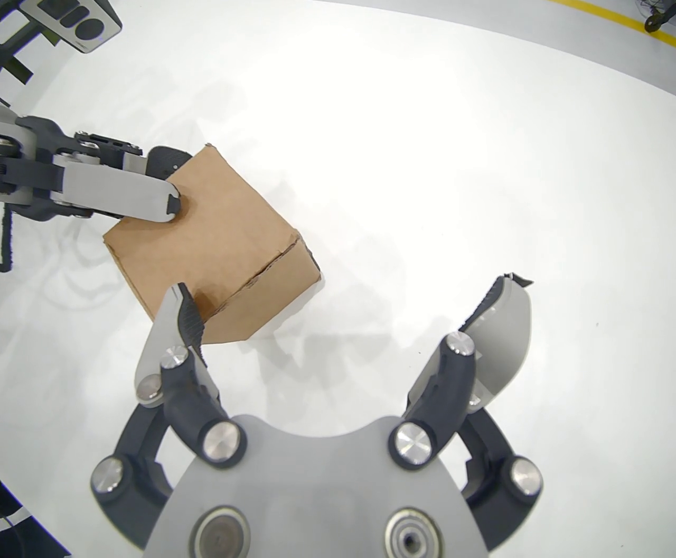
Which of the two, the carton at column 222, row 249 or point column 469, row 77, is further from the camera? Point column 469, row 77
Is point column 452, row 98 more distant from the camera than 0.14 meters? Yes
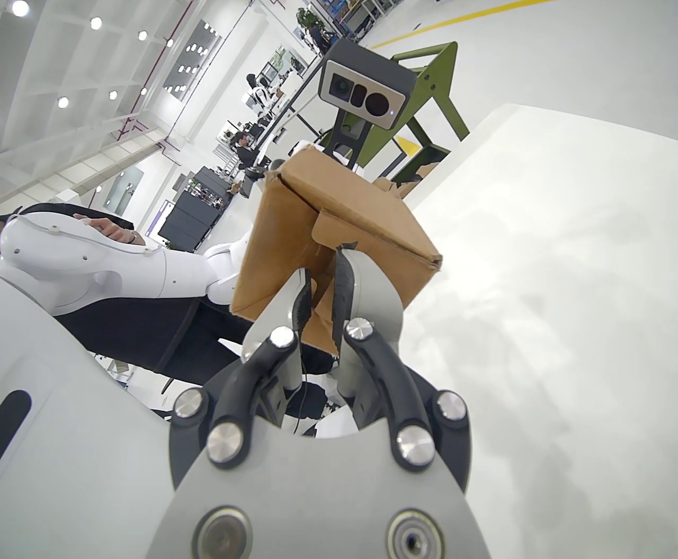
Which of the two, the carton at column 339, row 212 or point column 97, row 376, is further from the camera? Point column 97, row 376
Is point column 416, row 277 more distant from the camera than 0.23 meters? No
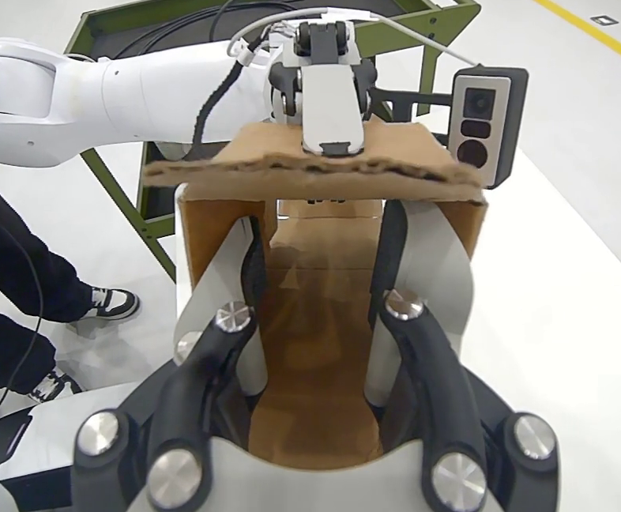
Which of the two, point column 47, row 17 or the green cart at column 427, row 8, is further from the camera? Point column 47, row 17
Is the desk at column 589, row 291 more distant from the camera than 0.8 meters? No
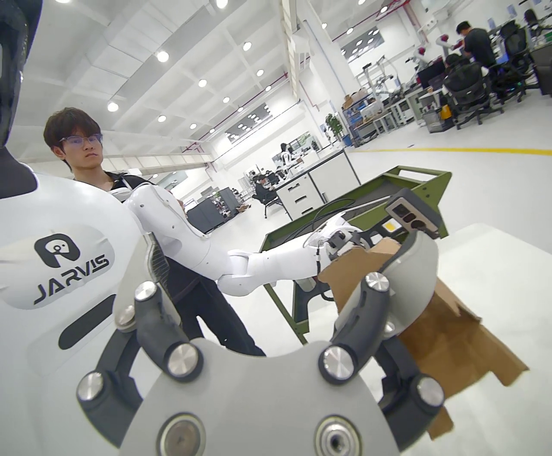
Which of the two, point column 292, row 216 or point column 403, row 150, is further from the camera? Point column 403, row 150
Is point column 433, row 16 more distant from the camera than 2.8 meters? Yes
